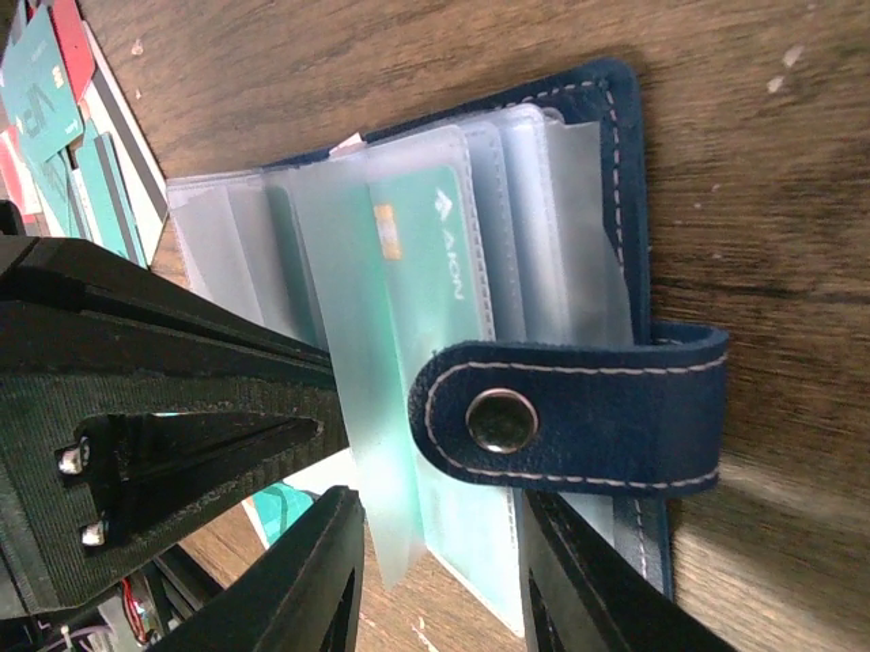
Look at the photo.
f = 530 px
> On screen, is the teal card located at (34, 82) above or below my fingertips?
Above
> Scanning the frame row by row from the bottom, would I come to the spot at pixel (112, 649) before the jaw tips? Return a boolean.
True
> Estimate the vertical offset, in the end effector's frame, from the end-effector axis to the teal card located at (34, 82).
7.1 cm up
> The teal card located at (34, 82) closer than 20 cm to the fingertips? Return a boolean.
False
